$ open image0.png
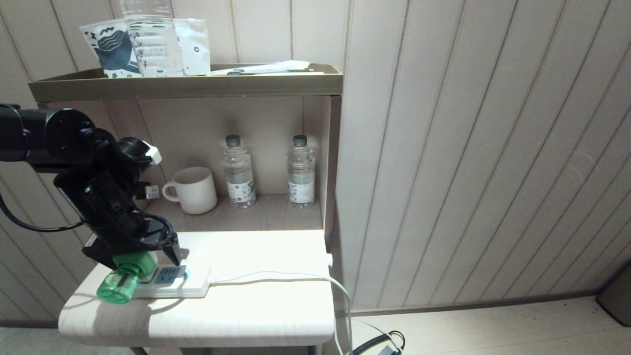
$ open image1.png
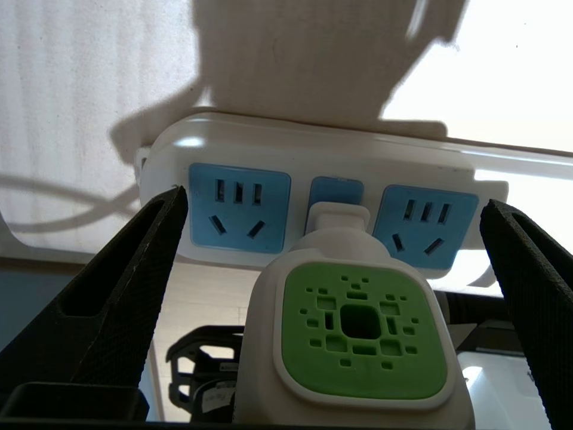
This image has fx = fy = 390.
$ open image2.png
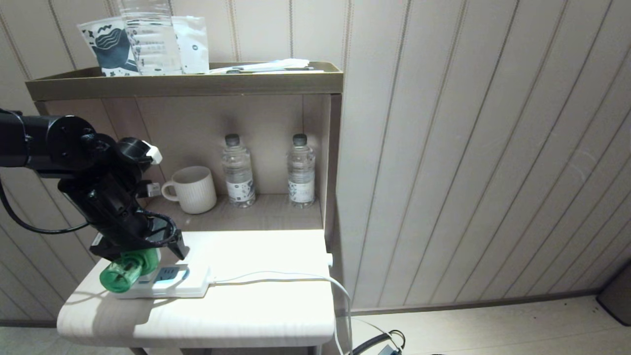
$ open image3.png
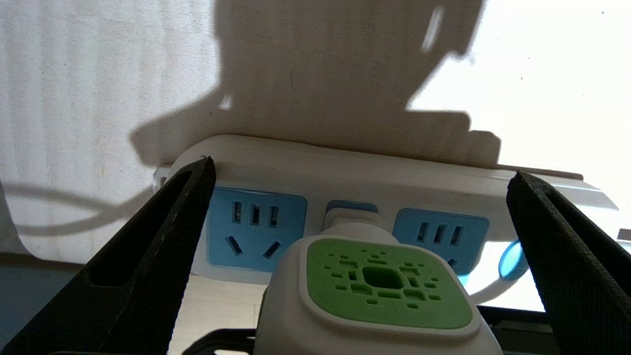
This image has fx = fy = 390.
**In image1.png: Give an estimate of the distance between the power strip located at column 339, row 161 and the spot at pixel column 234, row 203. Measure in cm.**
Roughly 3.8 cm in a straight line.

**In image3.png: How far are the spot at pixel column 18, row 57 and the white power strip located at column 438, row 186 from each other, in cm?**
roughly 14.3 cm

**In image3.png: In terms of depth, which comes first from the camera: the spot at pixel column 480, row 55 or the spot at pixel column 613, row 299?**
Should be the spot at pixel column 613, row 299.

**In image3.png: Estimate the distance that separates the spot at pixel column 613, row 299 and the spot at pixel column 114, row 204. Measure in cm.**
Roughly 16.5 cm.

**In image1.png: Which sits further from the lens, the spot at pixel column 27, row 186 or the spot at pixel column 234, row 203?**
The spot at pixel column 27, row 186 is farther.

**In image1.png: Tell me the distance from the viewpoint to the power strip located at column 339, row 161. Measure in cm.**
About 12.6 cm from the camera.

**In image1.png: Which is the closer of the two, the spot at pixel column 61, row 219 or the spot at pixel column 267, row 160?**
It looks like the spot at pixel column 267, row 160 is nearer.

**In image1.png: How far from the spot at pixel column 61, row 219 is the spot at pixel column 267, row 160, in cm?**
Around 9.8 cm, point to point.

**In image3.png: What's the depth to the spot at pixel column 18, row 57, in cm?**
Roughly 13.0 cm.

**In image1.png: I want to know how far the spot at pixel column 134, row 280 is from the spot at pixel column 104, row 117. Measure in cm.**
That's roughly 7.8 cm.

